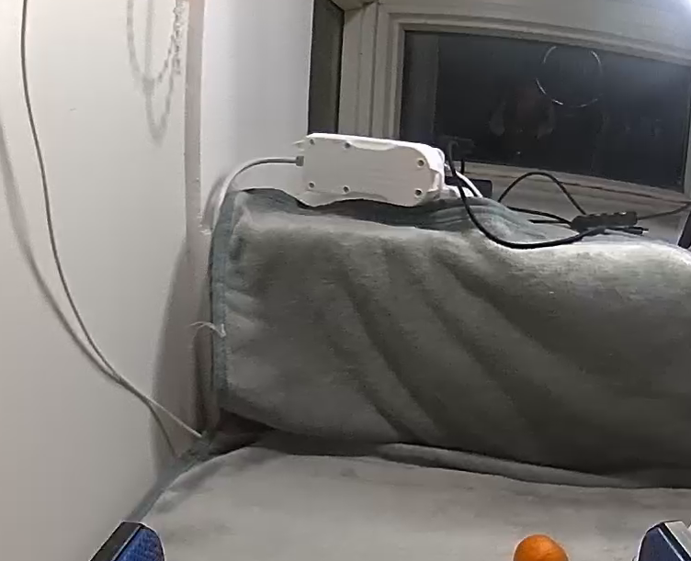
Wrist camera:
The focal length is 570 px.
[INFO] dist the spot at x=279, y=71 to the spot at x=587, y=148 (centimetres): 77.9
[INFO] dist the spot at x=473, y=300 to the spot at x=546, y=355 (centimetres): 7.1
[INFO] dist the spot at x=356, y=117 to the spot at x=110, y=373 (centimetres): 87.1
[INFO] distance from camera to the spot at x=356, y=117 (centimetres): 113.0
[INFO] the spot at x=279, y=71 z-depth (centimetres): 62.1
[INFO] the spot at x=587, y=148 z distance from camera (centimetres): 112.4
